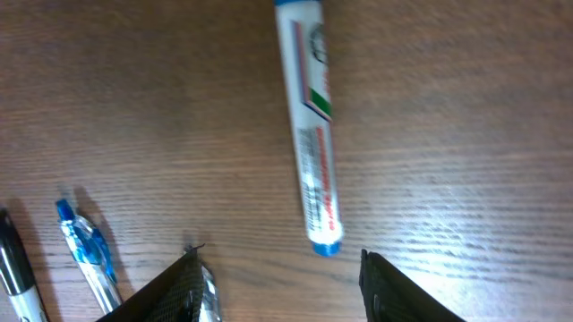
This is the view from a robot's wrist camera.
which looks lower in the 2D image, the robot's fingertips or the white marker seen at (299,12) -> the robot's fingertips
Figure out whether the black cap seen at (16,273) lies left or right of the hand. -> left
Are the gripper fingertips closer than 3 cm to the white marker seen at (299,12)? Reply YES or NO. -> NO
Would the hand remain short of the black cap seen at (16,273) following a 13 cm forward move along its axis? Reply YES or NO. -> NO
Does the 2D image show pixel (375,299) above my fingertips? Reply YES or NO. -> NO
